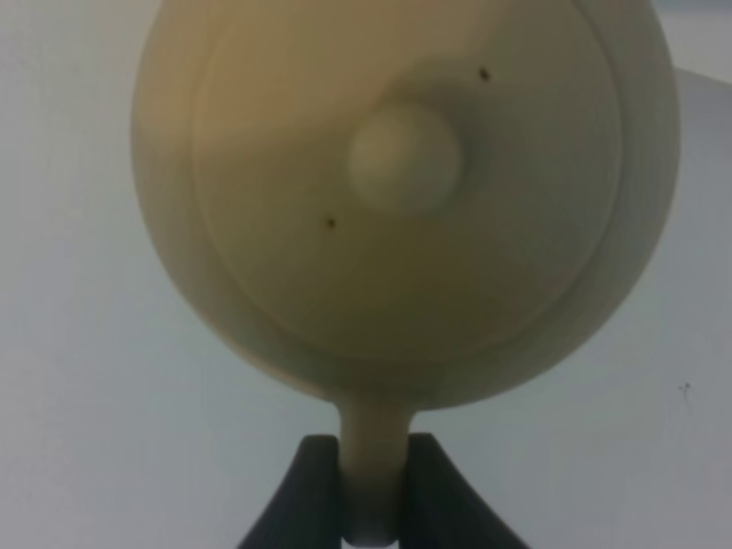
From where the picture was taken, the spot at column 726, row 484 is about 25.8 cm away.
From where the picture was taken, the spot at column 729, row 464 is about 25.6 cm away.
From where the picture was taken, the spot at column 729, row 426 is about 25.2 cm away.
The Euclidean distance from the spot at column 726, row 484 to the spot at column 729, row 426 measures 2.3 cm.
